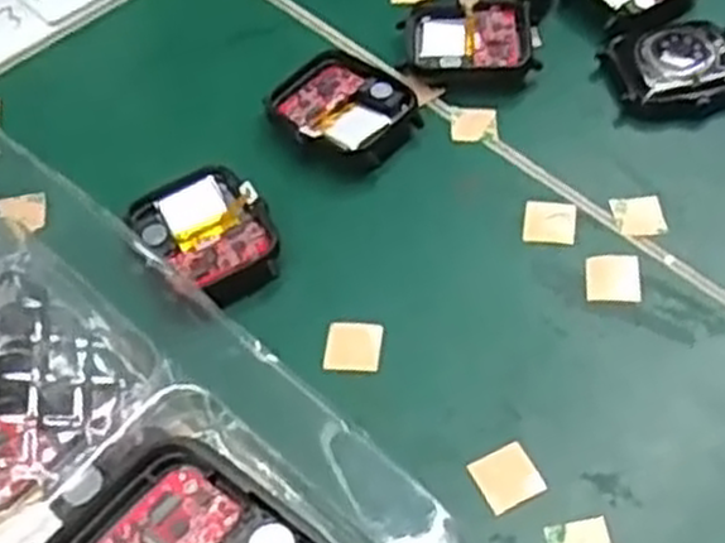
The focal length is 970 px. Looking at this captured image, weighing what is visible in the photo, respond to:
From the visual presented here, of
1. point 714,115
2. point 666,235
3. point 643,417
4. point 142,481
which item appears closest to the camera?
point 142,481

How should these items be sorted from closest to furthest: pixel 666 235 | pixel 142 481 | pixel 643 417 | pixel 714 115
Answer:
pixel 142 481, pixel 643 417, pixel 666 235, pixel 714 115

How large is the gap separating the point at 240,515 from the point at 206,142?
187 millimetres

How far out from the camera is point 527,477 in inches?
9.75

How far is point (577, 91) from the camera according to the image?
12.93 inches

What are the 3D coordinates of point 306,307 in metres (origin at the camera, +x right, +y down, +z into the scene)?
(-0.016, 0.011, 0.286)

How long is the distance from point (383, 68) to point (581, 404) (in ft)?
0.44

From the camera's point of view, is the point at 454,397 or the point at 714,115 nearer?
the point at 454,397

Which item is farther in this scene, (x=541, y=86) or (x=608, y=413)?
(x=541, y=86)

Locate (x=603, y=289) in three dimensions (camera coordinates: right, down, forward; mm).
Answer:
(70, 5, 279)

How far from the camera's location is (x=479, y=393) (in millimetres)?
265

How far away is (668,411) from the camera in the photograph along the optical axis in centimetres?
25.7

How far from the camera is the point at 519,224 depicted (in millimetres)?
295

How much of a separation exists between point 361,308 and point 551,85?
0.362ft

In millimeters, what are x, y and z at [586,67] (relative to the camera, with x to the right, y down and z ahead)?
(77, -70, 332)

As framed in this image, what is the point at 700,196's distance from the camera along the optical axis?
0.30 meters

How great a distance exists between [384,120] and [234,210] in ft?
0.19

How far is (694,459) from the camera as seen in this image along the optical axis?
0.814 feet

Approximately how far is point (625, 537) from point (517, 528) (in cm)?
2.7

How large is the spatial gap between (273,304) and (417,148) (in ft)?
0.24

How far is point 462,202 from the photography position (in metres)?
0.30

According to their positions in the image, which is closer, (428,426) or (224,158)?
(428,426)

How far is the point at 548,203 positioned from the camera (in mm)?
299
